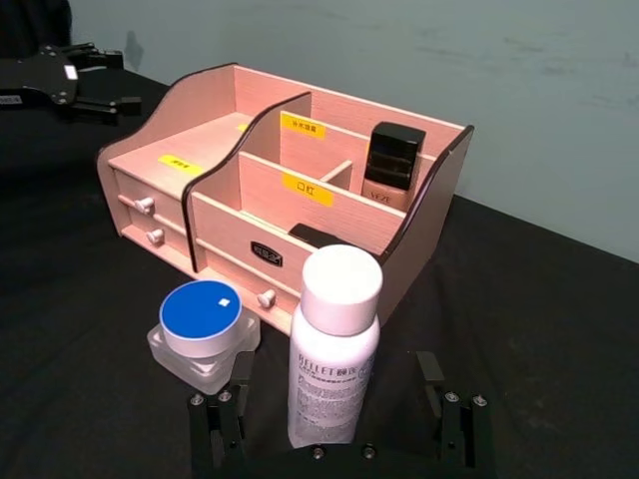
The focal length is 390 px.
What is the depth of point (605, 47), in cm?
37.0
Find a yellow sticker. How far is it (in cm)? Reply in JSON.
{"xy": [305, 187], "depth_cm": 31.6}
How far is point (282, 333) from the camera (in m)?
0.322
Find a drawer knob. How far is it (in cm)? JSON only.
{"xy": [145, 205], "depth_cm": 34.7}
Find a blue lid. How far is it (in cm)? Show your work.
Position in the image: (198, 309)
Edges: (160, 309), (241, 309)
Size in the image = 241 - 160 = 81 px
Real size ≈ 5.4 cm
Distance from the camera = focal length × real size / size in the image = 390 × 5.4 / 81 = 26.0 cm
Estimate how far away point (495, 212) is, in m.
0.483
